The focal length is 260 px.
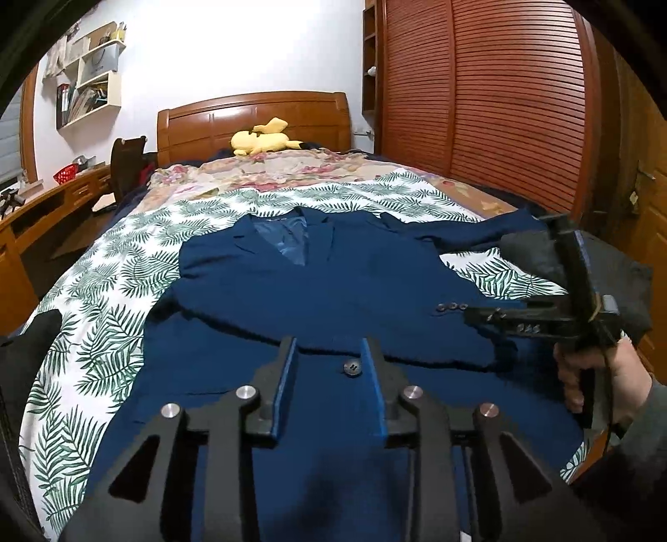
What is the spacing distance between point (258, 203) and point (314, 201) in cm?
17.5

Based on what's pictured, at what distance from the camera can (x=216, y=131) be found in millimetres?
1461

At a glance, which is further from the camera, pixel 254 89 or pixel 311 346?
pixel 254 89

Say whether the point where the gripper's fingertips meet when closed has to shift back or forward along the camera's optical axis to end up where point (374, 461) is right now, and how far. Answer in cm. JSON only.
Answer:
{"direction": "forward", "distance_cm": 2.3}

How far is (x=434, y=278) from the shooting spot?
365mm

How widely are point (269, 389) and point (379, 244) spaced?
404 millimetres

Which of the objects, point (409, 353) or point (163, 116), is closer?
point (409, 353)

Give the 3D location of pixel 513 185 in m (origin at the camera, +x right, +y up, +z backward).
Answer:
(0.694, 0.350, -0.748)

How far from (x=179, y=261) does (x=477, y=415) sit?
0.46 meters

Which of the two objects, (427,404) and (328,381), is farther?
(328,381)

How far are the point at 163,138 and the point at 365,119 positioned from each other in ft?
5.34

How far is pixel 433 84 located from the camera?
3.165 feet

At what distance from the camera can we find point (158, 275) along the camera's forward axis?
1.295 ft

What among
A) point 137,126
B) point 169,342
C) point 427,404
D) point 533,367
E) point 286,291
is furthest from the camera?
point 137,126

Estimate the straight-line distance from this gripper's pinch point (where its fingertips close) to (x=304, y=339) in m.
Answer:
0.15

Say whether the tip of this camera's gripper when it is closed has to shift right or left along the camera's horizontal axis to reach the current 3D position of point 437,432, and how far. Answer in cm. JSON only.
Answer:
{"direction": "right", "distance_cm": 2.9}

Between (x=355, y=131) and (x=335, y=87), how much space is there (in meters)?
0.43

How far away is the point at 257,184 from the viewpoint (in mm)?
1016

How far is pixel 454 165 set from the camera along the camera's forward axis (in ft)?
3.39

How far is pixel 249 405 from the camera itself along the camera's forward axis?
0.07 metres

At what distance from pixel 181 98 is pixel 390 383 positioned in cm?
215.0

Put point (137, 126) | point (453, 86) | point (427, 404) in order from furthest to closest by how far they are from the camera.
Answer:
point (137, 126) > point (453, 86) > point (427, 404)

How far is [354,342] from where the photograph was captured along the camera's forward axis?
10.43 inches

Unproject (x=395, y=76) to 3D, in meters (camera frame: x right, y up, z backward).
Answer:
(0.409, 1.291, -1.231)

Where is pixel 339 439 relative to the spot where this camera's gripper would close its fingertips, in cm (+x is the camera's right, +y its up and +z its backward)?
(0.7, -9.2, -4.2)

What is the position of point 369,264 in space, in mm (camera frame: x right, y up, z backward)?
(61, 22, -413)

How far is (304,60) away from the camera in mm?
1457
